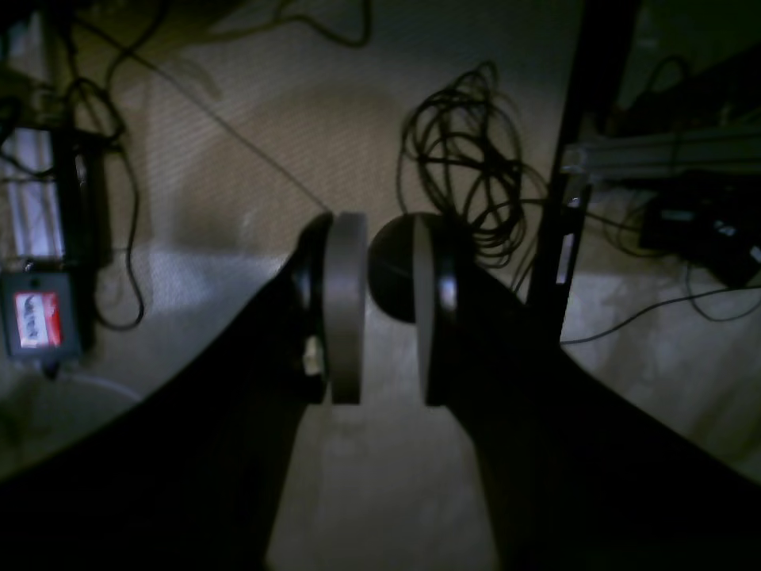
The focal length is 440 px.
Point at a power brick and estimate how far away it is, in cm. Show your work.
Pixel: (38, 317)
Opposite edges: (41, 271), (47, 361)
Span in the image = √((47 − 41)² + (361 − 271)²) = 90 px
Real span ≈ 13.1 cm
Distance = focal length × real span ÷ span in the image = 440 × 13.1 ÷ 90 = 64.0 cm
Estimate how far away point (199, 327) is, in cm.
76.0
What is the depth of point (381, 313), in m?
0.839
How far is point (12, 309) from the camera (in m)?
0.599
